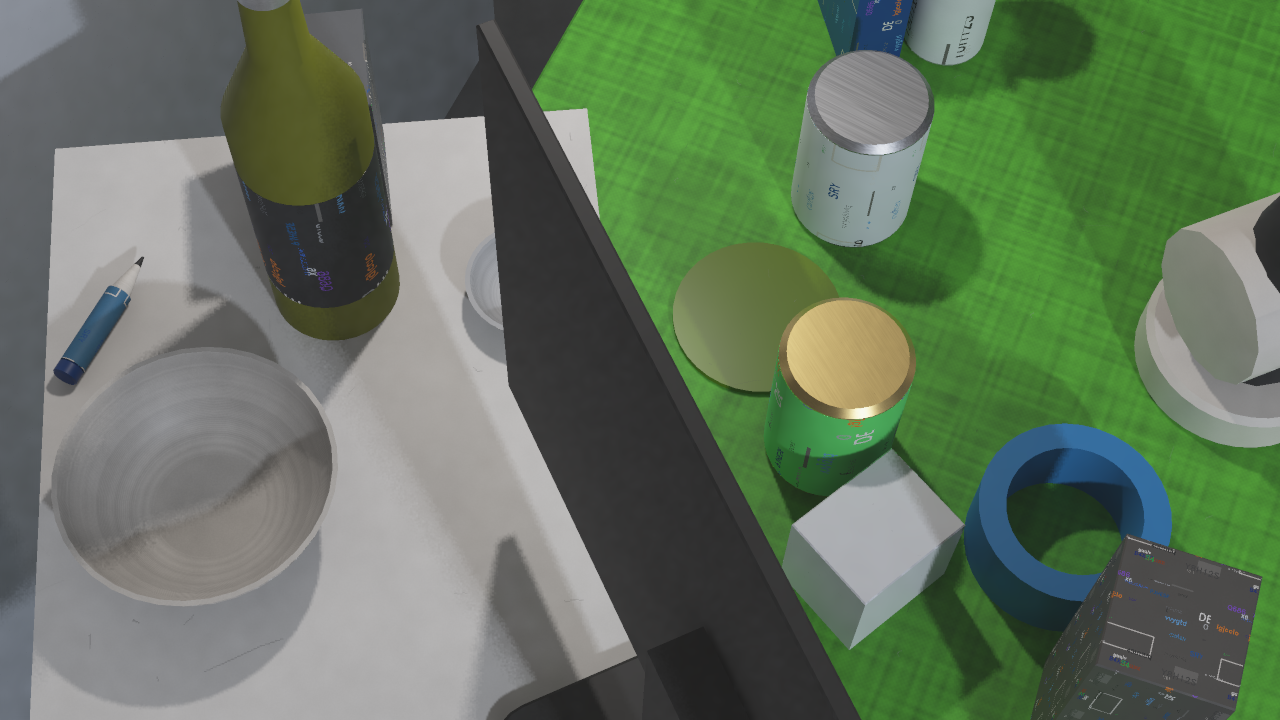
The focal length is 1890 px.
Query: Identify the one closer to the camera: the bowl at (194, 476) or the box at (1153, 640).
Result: The box.
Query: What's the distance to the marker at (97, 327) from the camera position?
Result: 111.5 centimetres or so.
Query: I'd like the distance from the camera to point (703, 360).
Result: Close to 112.8 centimetres.
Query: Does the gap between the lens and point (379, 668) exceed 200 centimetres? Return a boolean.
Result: false
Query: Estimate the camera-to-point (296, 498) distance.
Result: It's 107.0 centimetres away.
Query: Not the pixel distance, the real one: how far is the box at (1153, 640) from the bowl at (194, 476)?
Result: They're about 54.1 centimetres apart.
